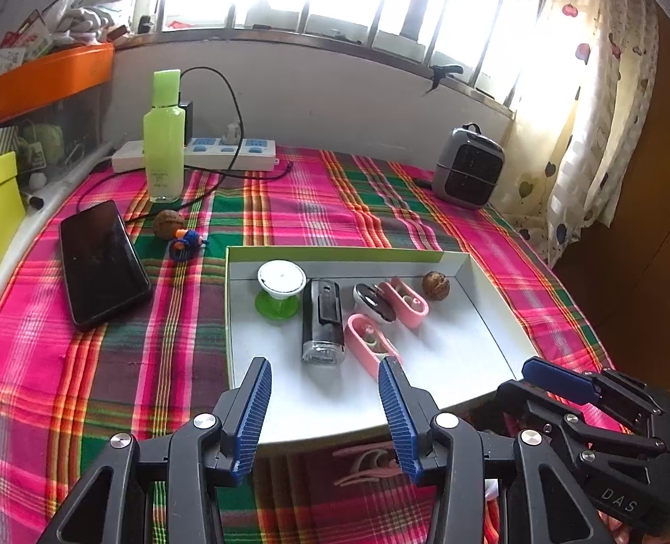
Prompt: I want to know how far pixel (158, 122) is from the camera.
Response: Pixel (158, 122) sits about 23 cm away.

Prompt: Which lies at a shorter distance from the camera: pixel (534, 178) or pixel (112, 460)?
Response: Pixel (112, 460).

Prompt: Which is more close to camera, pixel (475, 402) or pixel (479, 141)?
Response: Pretty sure it's pixel (475, 402).

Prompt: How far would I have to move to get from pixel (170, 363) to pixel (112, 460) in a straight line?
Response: Best guess: 13 cm.

